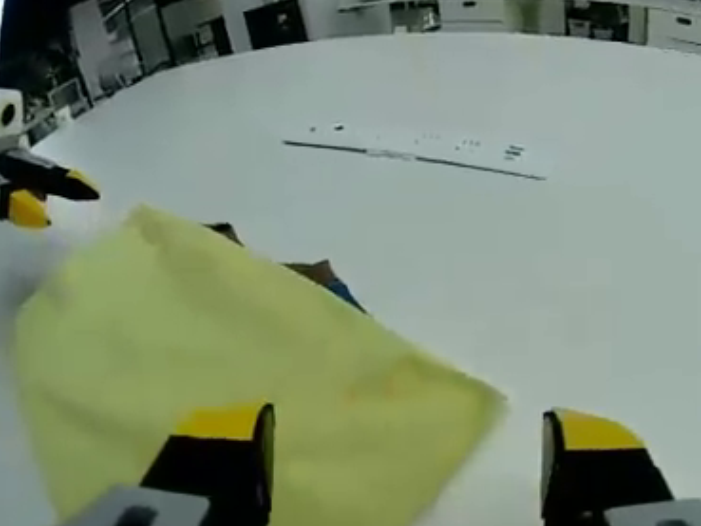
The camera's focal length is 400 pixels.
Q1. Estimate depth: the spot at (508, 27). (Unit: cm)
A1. 179.1

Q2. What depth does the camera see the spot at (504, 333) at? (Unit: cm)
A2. 18.7

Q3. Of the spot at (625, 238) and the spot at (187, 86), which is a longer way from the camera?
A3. spot at (187, 86)

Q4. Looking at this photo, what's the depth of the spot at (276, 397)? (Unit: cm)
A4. 18.0

